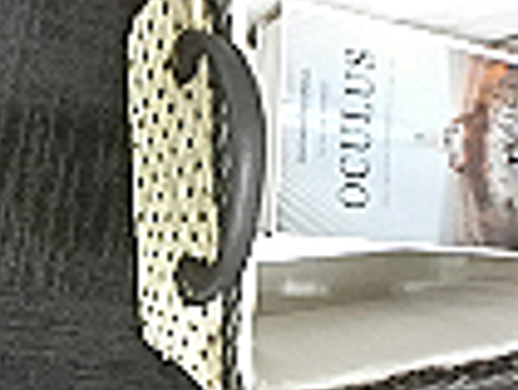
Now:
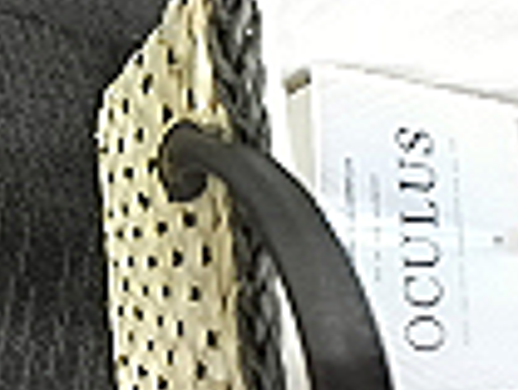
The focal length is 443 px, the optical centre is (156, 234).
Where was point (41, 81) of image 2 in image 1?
[88, 10]
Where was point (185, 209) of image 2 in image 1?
[185, 89]
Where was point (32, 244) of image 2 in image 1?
[76, 133]
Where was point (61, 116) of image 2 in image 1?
[101, 37]
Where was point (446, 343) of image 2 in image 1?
[369, 204]
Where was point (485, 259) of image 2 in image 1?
[407, 149]
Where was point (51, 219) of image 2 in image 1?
[92, 115]
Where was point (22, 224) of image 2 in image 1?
[71, 116]
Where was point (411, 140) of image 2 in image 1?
[357, 58]
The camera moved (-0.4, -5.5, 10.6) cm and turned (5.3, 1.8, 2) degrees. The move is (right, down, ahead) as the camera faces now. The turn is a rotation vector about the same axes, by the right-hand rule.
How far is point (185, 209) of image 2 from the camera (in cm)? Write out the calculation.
In image 1: (185, 89)
Lens distortion: small
With the camera's turn undone = (185, 89) rotated by (-5.3, -1.8, -2) degrees = (166, 133)
Parallax in y = 133 − 209 = -76 px
Pixels from centre = 133 − 234 = -101 px
Depth = (focal length × move down − pixels from centre × move ahead) ÷ parallax = (443 × (-5.5) − (-101) × 10.6) ÷ (-76) = (-2436.5 − (-1070.6)) ÷ (-76) = -1365.9 ÷ (-76) = 18.0 cm
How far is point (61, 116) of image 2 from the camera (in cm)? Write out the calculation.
In image 1: (101, 37)
Lens distortion: small
With the camera's turn undone = (101, 37) rotated by (-5.3, -1.8, -2) degrees = (83, 86)
Parallax in y = 86 − 116 = -30 px
Pixels from centre = 86 − 234 = -148 px
Depth = (focal length × move down − pixels from centre × move ahead) ÷ parallax = (443 × (-5.5) − (-148) × 10.6) ÷ (-30) = (-2436.5 − (-1568.8)) ÷ (-30) = -867.7 ÷ (-30) = 28.9 cm
